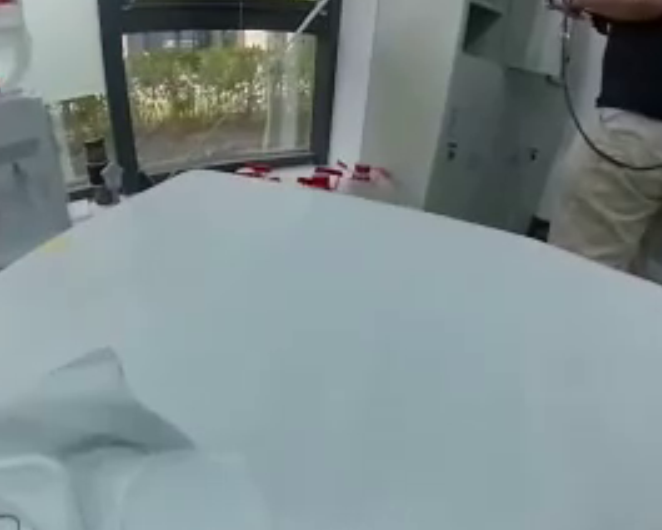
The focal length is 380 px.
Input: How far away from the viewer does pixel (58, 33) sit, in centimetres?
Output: 108.0 cm.
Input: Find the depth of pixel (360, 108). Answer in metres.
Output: 1.645 m.
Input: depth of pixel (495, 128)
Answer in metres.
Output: 1.440 m.
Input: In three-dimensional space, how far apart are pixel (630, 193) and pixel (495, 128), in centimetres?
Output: 77.5 cm.
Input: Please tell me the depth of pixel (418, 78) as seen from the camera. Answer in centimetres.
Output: 132.3 cm.
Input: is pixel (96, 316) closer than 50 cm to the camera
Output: Yes.
